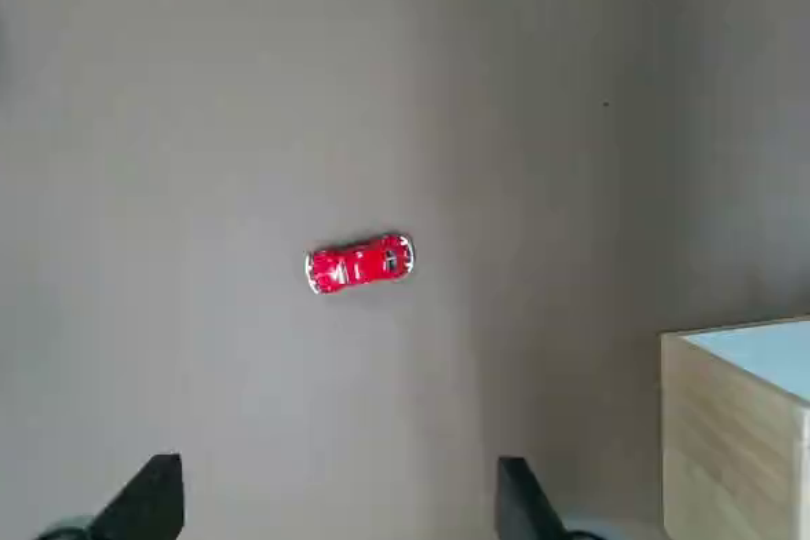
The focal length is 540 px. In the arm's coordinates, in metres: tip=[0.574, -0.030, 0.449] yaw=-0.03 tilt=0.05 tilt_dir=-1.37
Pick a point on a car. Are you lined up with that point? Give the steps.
Car: pixel (358, 262)
Where the gripper would land: (366, 269)
Offset right in the image ≈ -0.007 m
Offset up in the image ≈ 0.007 m
Image right, in the arm's axes = (cos(yaw), sin(yaw)) = (cos(-0.03), sin(-0.03)) = (1.000, -0.030)
Image up, in the arm's axes = (-sin(yaw), cos(yaw)) = (0.030, 1.000)
Move = offset right · image right + offset up · image up = -0.007 · (1.000, -0.030) + 0.007 · (0.030, 1.000) = (-0.007, 0.007) m
New position = tip + move = (0.574, -0.030) + (-0.007, 0.007) = (0.567, -0.023) m
Length of the move = √((-0.007)² + 0.007²) = 0.010 m
Lined up (within 0.02 m)? 0.010 < 0.02, so yes
